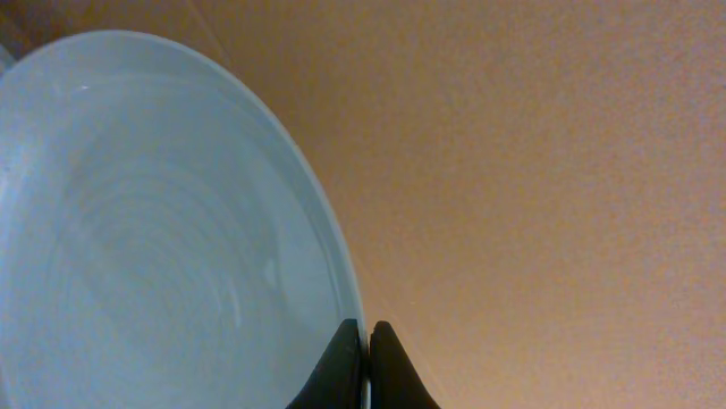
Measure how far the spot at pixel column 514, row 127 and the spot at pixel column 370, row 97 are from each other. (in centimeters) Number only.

6.4

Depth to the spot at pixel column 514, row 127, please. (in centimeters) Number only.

15.5

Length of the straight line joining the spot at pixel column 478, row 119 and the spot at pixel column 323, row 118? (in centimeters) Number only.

7.2

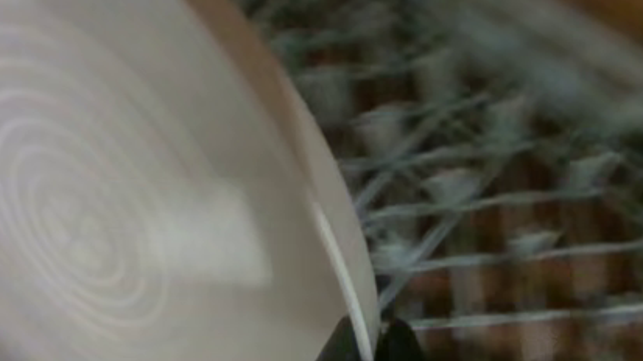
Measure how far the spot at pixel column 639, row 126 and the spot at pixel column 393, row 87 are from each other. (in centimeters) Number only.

16.6

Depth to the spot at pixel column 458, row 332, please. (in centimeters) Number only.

32.2

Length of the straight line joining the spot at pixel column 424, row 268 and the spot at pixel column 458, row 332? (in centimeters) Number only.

4.6

